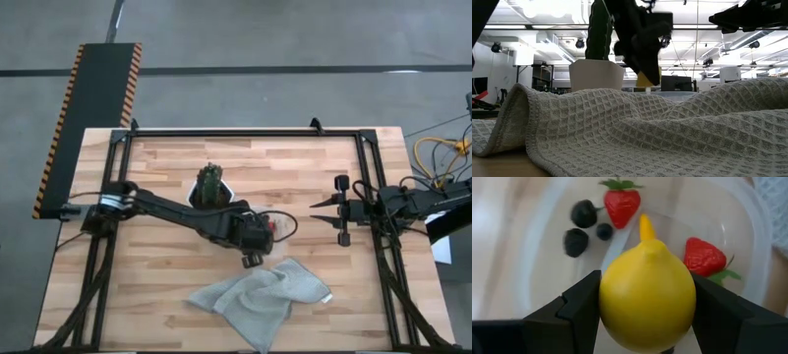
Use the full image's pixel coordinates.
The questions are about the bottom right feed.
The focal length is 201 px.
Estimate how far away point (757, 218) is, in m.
0.172
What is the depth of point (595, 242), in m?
0.198
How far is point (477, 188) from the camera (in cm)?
24.8
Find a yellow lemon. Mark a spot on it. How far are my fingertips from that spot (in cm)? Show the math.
Where the fingertips would meet: at (642, 279), depth ≈ 11.0 cm
Yellow lemon: at (647, 295), depth ≈ 7.1 cm
Forward = object depth - fingertip depth = 7.1 - 11.0 = -3.9 cm
Right of the fingertips ≈ -0.2 cm
Down from the fingertips ≈ -0.1 cm
Total distance = √(forward² + right² + down²) = √((-3.9)² + (-0.2)² + (-0.1)²) = 3.9 cm
